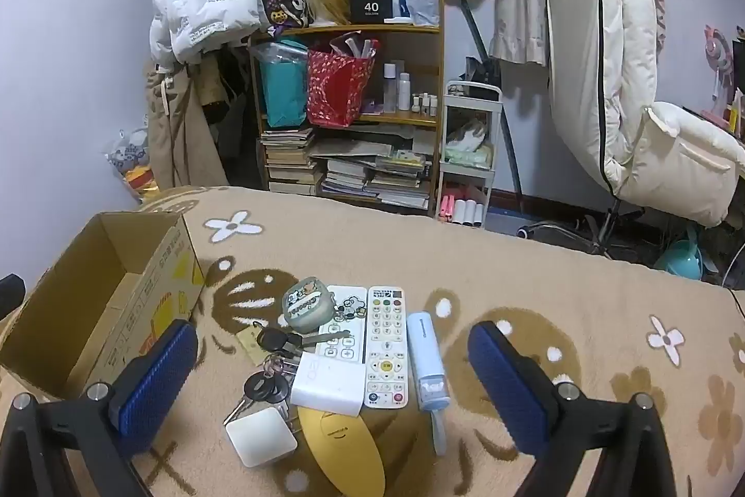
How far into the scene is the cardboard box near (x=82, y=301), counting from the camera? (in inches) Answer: about 12.0 in
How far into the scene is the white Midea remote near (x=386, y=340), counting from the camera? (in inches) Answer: about 12.3 in
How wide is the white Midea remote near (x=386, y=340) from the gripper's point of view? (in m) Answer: about 0.042 m
